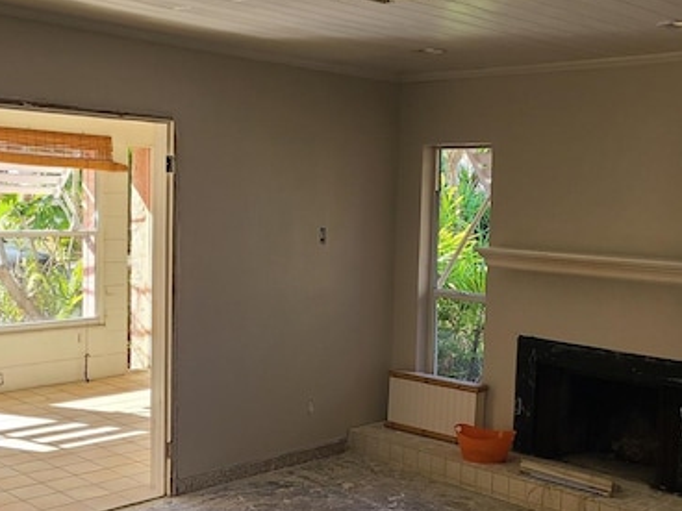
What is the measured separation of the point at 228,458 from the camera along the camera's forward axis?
194 inches

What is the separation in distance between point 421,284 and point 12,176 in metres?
3.83

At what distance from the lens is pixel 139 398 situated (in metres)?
7.04

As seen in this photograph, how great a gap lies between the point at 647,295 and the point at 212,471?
2.55m

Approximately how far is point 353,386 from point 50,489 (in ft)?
6.29

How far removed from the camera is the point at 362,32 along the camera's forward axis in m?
4.12

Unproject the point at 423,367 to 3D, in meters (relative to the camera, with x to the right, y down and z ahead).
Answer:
(0.55, 0.74, 5.72)

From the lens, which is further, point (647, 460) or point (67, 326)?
point (67, 326)

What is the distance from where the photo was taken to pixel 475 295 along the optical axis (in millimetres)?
5442

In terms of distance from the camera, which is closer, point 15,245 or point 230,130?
point 230,130

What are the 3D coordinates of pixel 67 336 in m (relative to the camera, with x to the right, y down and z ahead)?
(-2.37, 0.70, 7.58)

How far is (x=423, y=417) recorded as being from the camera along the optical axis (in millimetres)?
5481

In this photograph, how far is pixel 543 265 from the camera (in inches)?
188

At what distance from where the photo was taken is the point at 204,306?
15.5 ft

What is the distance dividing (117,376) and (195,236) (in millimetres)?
3666

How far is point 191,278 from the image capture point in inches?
183

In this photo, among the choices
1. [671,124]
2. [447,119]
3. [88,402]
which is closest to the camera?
[671,124]

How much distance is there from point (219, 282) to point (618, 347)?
2.19 meters

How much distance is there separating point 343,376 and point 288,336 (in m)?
0.57

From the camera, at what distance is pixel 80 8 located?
12.6 ft

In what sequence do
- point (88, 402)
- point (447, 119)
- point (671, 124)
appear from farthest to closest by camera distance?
point (88, 402)
point (447, 119)
point (671, 124)

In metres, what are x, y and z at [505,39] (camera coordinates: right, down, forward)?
(0.78, -1.03, 4.16)

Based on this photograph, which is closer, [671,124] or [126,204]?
[671,124]
